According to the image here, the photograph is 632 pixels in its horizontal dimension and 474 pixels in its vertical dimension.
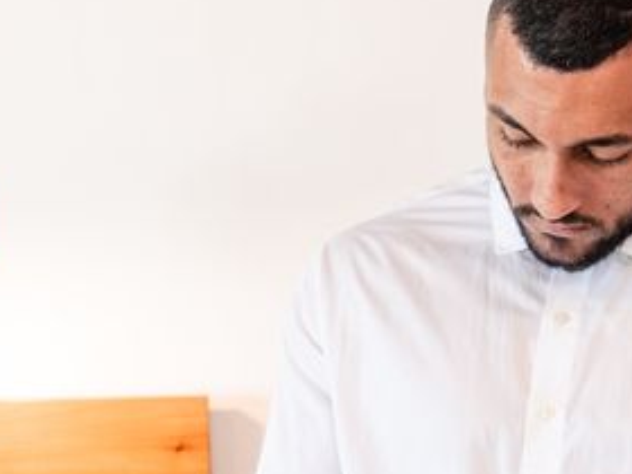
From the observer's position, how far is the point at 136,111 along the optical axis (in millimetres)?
2072

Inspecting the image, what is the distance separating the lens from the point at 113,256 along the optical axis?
2068 millimetres

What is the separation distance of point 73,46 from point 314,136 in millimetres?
374

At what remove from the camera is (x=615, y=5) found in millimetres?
1046

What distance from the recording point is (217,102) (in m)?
2.07

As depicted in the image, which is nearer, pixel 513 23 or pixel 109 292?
pixel 513 23

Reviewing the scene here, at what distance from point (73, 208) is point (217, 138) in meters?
0.24

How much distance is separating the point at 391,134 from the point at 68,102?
1.55ft

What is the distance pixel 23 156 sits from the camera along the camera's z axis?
208 centimetres

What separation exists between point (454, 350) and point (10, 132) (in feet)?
3.41

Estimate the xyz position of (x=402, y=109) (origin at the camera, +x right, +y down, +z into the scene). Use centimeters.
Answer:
(13, -18, 207)

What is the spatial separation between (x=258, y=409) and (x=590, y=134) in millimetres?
1105

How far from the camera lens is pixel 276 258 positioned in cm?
208

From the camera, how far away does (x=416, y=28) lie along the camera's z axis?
2.07m

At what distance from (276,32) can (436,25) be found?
23cm

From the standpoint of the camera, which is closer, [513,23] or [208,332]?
[513,23]

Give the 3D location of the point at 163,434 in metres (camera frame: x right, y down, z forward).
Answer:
(-0.22, 0.28, 2.00)

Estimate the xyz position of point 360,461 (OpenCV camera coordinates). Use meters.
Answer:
(0.04, 0.20, 1.24)

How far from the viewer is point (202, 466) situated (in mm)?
2001

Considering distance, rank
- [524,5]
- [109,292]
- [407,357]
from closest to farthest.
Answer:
[524,5]
[407,357]
[109,292]

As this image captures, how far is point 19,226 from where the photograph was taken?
207 centimetres

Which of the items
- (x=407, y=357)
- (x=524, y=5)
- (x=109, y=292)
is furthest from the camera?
(x=109, y=292)

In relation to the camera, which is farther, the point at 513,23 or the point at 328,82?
the point at 328,82
